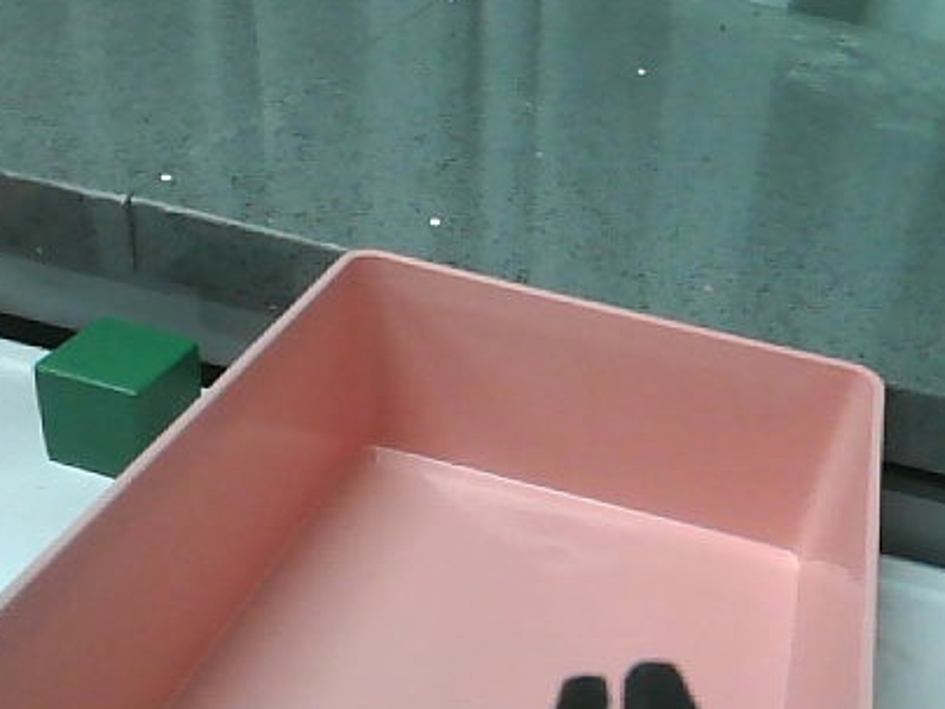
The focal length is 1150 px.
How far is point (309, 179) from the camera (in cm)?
57.9
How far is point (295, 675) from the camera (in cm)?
43.2
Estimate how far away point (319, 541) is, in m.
0.495
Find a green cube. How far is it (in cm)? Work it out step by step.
Pixel: (118, 382)
Endpoints: (47, 448), (167, 332)
Span in the image = sqrt((167 - 47)**2 + (448 - 332)**2) = 167 px
True span ~ 7.2 cm
Depth = focal length * true span / span in the image = 1150 * 7.2 / 167 = 49.6 cm
